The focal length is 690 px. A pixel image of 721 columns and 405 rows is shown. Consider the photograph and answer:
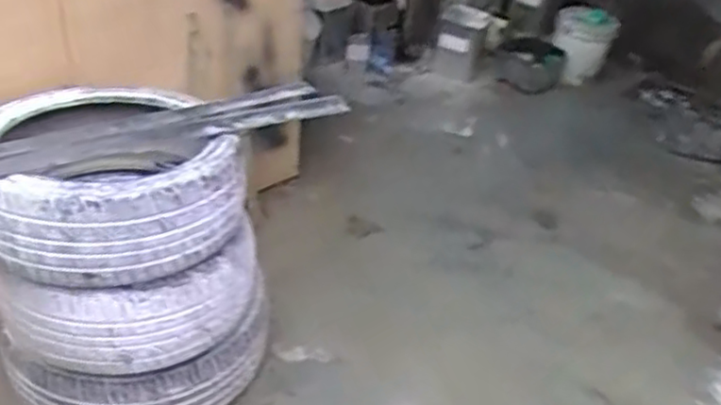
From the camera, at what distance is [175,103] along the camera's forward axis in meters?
1.776

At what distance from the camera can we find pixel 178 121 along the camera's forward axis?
1661 millimetres

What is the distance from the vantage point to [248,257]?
1752 mm

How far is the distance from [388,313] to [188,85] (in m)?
1.042

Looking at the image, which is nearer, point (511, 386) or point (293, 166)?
point (511, 386)

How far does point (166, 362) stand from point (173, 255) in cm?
29.9

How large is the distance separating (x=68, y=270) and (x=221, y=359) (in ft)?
1.576

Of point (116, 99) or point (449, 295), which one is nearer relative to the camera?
point (116, 99)

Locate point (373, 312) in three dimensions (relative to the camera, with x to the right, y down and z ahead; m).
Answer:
(0.043, 0.378, 2.361)

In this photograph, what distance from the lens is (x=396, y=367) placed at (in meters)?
2.117

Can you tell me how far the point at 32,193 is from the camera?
4.367ft

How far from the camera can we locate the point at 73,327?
1454mm

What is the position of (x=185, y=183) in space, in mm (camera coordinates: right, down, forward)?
(-363, -39, 1411)

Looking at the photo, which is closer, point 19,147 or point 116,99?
point 19,147

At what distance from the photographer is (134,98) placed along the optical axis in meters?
1.784

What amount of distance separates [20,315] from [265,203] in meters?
1.422

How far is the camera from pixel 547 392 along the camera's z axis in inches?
79.63

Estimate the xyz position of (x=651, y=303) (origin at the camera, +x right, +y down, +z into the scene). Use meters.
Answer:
(1.049, 0.365, 2.509)

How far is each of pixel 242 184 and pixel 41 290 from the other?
0.491m

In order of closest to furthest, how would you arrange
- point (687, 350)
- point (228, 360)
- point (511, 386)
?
point (228, 360), point (511, 386), point (687, 350)

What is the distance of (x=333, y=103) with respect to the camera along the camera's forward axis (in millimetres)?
1864

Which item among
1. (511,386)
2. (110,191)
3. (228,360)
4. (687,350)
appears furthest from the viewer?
(687,350)

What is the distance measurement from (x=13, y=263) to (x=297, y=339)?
0.986 metres
